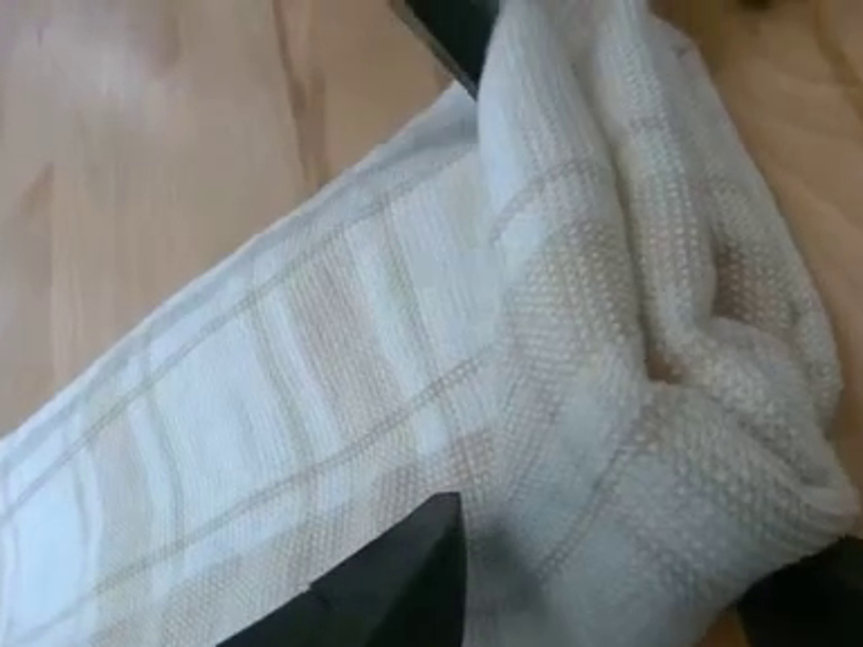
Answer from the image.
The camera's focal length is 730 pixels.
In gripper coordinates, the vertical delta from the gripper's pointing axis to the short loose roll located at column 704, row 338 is 1.3 inches up.
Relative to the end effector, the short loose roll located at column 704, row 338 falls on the right.
